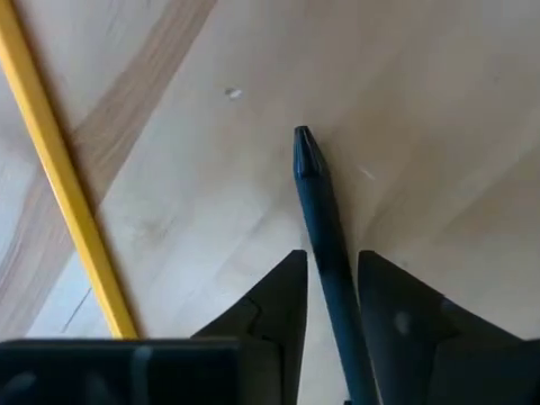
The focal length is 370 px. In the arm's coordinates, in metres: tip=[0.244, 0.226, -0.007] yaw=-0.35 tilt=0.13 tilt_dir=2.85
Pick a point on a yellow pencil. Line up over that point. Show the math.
Yellow pencil: pixel (56, 169)
Where the gripper would land: (338, 269)
Error right in the image: about -0.086 m
Error up in the image: about 0.028 m
Image right, in the arm's axes = (cos(yaw), sin(yaw)) = (cos(-0.35), sin(-0.35)) = (0.939, -0.343)
Image up, in the arm's axes = (-sin(yaw), cos(yaw)) = (0.343, 0.939)
Move = error right * image right + error up * image up = -0.086 * (0.939, -0.343) + 0.028 * (0.343, 0.939) = (-0.071, 0.056) m
Goal = tip + move = (0.244, 0.226) + (-0.071, 0.056) = (0.173, 0.282) m
Length of the move = sqrt((-0.071)^2 + 0.056^2) = 0.090 m
Already lined up (within 0.02 m)? 0.090 >= 0.02, so no
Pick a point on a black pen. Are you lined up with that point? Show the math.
Black pen: pixel (320, 214)
Where the gripper would land: (338, 269)
Error right in the image: about -0.006 m
Error up in the image: about 0.019 m
Image right, in the arm's axes = (cos(yaw), sin(yaw)) = (cos(-0.35), sin(-0.35)) = (0.939, -0.343)
Image up, in the arm's axes = (-sin(yaw), cos(yaw)) = (0.343, 0.939)
Move = error right * image right + error up * image up = -0.006 * (0.939, -0.343) + 0.019 * (0.343, 0.939) = (0.001, 0.020) m
Goal = tip + move = (0.244, 0.226) + (0.001, 0.020) = (0.245, 0.246) m
Length of the move = sqrt(0.001^2 + 0.020^2) = 0.02002 m
Lined up (within 0.02 m)? 0.02002 >= 0.02, so no
